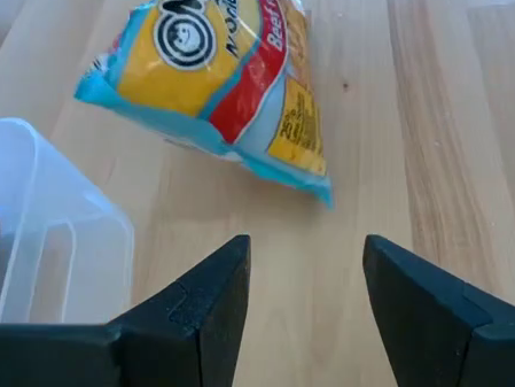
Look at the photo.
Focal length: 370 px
After going 3 centimeters forward, am I still short of the packet at pixel column 201, row 72? Return a boolean.
Answer:
True
Do I correct left or right to get aligned with the packet at pixel column 201, row 72?
Answer:
Left
